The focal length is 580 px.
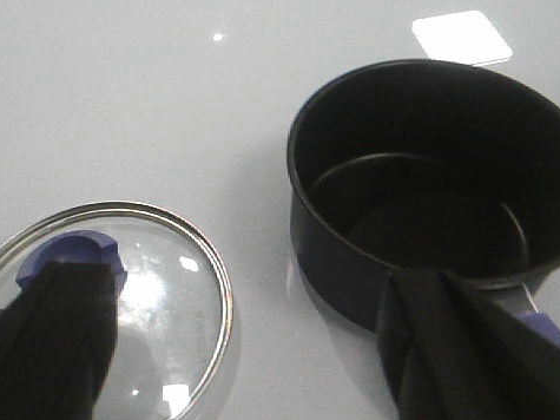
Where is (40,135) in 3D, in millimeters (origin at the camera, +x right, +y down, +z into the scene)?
(-194, -60, 456)

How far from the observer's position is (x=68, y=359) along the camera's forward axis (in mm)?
83

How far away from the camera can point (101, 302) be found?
0.10 m

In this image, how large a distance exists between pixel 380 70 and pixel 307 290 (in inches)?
5.88

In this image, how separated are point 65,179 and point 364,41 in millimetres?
295

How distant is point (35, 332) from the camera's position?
8.7 centimetres

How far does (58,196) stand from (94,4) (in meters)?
0.25

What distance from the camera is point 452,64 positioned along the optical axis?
0.37 meters

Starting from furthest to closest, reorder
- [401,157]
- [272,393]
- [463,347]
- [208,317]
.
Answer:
[401,157]
[208,317]
[272,393]
[463,347]

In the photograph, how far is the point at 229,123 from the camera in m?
0.47

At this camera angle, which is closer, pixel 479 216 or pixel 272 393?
pixel 272 393

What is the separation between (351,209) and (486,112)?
0.350ft

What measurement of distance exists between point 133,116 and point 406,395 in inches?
16.26

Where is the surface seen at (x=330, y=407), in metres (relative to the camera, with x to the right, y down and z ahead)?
(0.028, 0.109, 0.333)

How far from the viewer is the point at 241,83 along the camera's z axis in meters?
0.50

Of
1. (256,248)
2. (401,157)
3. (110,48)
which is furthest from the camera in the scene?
(110,48)

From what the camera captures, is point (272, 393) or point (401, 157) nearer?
point (272, 393)

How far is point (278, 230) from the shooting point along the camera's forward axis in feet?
1.31

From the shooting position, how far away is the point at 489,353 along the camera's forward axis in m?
0.09

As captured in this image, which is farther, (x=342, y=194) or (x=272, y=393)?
(x=342, y=194)

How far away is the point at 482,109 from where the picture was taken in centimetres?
37.8

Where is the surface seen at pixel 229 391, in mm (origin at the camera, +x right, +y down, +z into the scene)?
(-29, 102, 337)

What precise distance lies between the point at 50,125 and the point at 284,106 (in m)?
0.19
